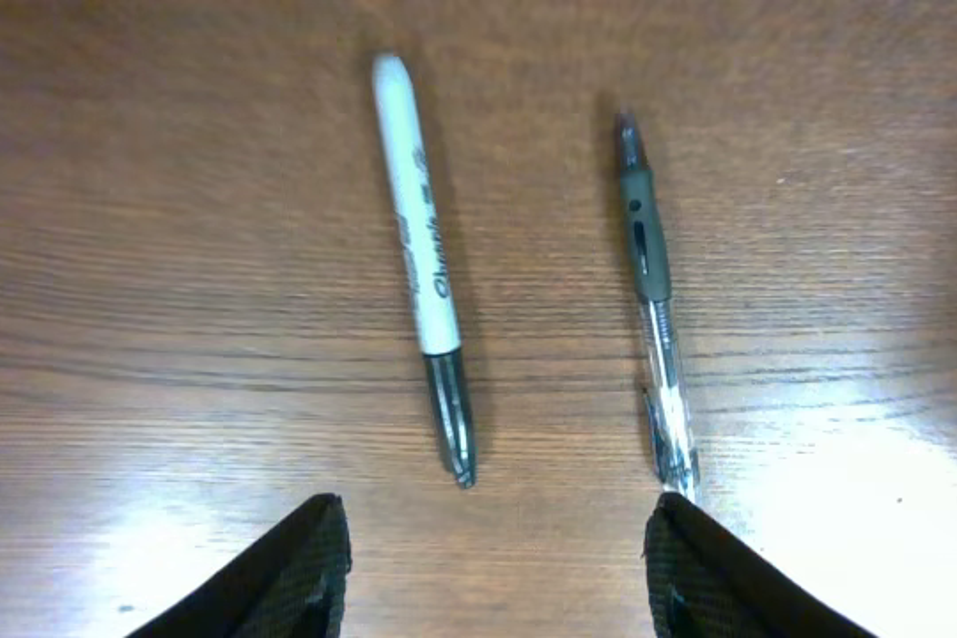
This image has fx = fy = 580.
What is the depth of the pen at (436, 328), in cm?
18.1
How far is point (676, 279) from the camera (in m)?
0.186
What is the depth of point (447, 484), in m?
0.207
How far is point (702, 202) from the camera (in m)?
0.179
